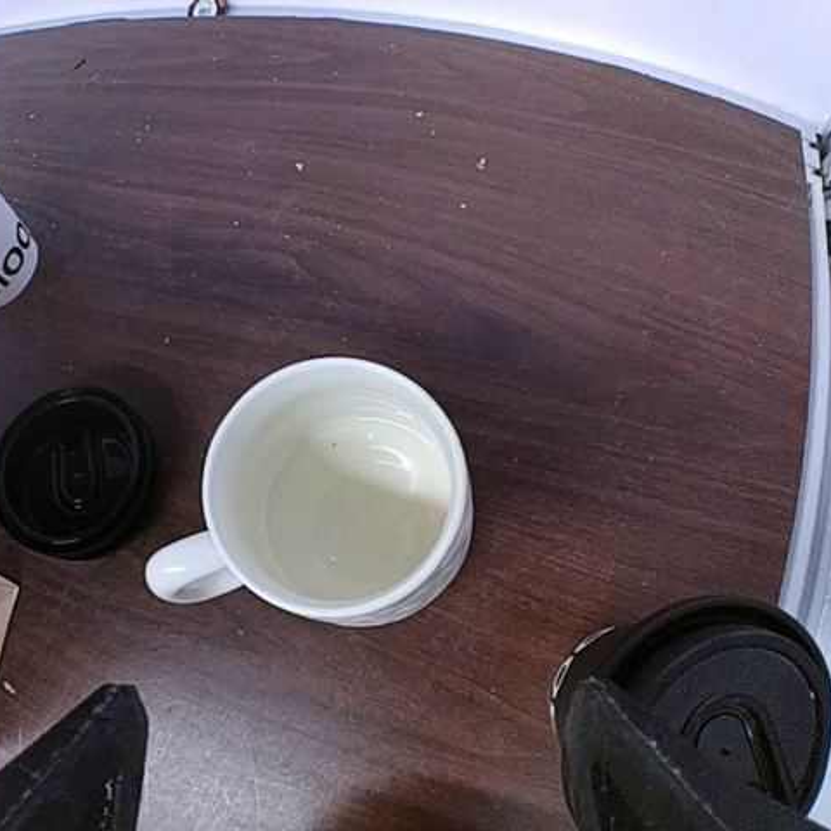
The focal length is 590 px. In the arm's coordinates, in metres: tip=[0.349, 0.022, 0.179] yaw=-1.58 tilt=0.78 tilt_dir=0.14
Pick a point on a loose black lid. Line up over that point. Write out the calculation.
Loose black lid: at (73, 473)
Where the gripper would land: (409, 661)
Offset right in the picture ~ -0.167 m
Offset up in the picture ~ 0.088 m
Picture right, in the arm's axes = (cos(yaw), sin(yaw)) = (cos(-1.58), sin(-1.58)) = (-0.009, -1.000)
Picture up, in the arm's axes = (-sin(yaw), cos(yaw)) = (1.000, -0.009)
Move = offset right * picture right + offset up * picture up = -0.167 * (-0.009, -1.000) + 0.088 * (1.000, -0.009) = (0.090, 0.166) m
New position = tip + move = (0.349, 0.022) + (0.090, 0.166) = (0.439, 0.188) m
Length of the move = sqrt(0.090**2 + 0.166**2) = 0.189 m
Lined up to begin with (within 0.02 m)? 0.189 >= 0.02, so no
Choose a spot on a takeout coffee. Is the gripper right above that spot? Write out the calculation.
Takeout coffee: at (727, 695)
Where the gripper would land: (409, 661)
Offset right in the picture ~ 0.093 m
Offset up in the picture ~ -0.011 m
Picture right, in the arm's axes = (cos(yaw), sin(yaw)) = (cos(-1.58), sin(-1.58)) = (-0.009, -1.000)
Picture up, in the arm's axes = (-sin(yaw), cos(yaw)) = (1.000, -0.009)
Move = offset right * picture right + offset up * picture up = 0.093 * (-0.009, -1.000) + (-0.011) * (1.000, -0.009) = (-0.012, -0.093) m
New position = tip + move = (0.349, 0.022) + (-0.012, -0.093) = (0.337, -0.071) m
Length of the move = sqrt((-0.012)**2 + (-0.093)**2) = 0.094 m
Lined up (within 0.02 m)? 0.094 >= 0.02, so no
